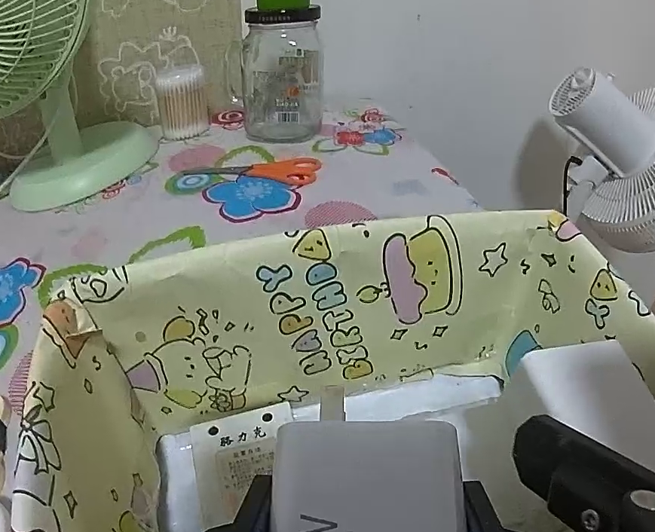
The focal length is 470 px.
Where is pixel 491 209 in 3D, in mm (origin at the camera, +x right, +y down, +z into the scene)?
(288, -110, 793)

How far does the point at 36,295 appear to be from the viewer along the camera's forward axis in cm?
29.2

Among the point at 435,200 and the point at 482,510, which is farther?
the point at 435,200

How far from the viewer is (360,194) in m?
0.380

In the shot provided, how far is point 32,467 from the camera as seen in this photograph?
8.7 cm

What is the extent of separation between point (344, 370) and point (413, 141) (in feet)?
1.146

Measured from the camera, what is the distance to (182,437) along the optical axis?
7.19 inches

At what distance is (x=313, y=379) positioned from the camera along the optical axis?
0.185 m

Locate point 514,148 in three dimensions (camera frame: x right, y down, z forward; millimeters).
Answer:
(306, -212, 725)

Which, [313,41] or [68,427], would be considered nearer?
[68,427]

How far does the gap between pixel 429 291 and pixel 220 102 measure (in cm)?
47.2

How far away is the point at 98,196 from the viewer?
400 millimetres

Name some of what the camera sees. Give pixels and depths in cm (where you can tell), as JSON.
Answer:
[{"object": "open yellow cartoon-print box", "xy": [359, 288], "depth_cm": 16.7}, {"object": "glass jar", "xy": [284, 77]}]

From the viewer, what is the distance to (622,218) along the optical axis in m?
0.551

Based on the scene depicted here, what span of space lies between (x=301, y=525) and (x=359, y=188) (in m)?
0.327

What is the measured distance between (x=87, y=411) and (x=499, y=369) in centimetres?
18.1

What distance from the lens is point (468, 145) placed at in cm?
70.2

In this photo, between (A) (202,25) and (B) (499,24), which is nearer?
(A) (202,25)
